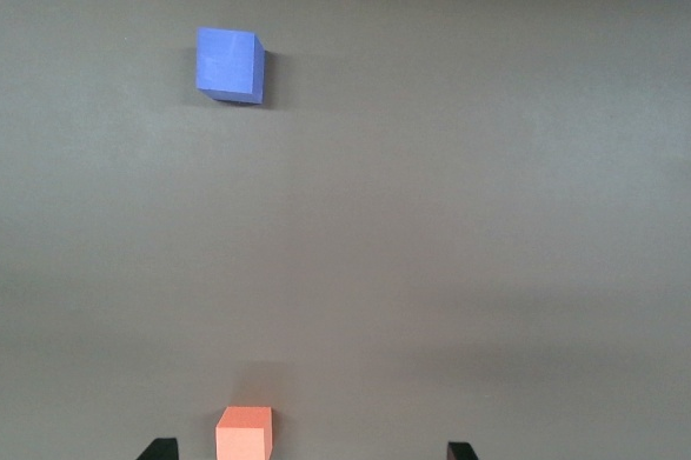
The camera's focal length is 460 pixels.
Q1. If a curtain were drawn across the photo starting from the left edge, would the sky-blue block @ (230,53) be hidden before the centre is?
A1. Yes

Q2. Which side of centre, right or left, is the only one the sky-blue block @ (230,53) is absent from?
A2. Right

